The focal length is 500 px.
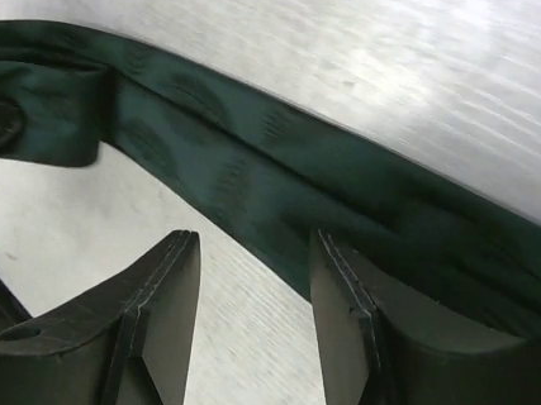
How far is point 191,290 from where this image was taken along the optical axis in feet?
0.46

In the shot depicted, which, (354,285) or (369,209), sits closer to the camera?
(354,285)

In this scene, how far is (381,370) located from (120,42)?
0.549ft

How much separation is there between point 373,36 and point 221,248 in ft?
0.35

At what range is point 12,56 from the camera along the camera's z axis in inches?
7.40

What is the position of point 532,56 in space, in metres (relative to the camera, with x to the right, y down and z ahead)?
(0.062, -0.034, 0.116)

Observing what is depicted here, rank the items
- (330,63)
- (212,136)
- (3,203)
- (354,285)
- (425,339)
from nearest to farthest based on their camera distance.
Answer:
(425,339) → (354,285) → (330,63) → (212,136) → (3,203)

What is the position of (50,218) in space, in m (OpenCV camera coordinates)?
(-0.131, 0.009, 0.293)

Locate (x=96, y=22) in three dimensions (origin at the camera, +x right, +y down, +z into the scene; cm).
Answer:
(-7.5, -7.8, 20.7)

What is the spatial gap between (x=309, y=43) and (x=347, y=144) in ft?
0.11

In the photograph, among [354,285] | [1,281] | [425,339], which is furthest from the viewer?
[1,281]

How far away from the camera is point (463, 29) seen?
0.12 meters

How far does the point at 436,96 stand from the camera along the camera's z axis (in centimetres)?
13.3

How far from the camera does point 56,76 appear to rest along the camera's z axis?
0.19 metres

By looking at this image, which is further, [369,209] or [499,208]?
[369,209]

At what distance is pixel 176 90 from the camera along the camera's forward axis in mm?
186

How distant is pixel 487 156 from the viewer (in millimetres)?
131

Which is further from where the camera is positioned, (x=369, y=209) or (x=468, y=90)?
(x=369, y=209)

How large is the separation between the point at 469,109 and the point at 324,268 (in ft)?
0.18

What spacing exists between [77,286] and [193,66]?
18.0cm

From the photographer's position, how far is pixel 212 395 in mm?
248

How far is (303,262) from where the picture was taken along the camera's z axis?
0.577ft
